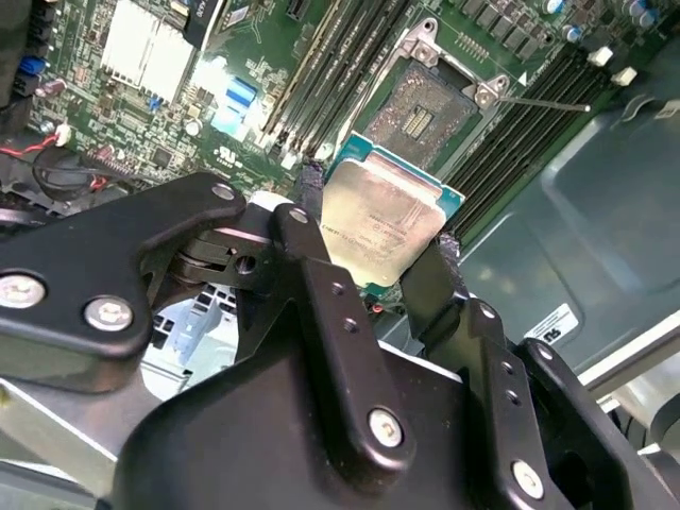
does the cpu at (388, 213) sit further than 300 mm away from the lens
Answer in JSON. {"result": false}
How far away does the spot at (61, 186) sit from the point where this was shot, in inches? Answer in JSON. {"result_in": 11.3}
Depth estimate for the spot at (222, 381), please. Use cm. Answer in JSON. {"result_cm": 6.4}
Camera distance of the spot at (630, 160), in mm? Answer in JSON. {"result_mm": 227}
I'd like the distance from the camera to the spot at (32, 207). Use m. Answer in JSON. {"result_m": 0.291}
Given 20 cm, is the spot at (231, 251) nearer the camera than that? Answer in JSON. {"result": true}
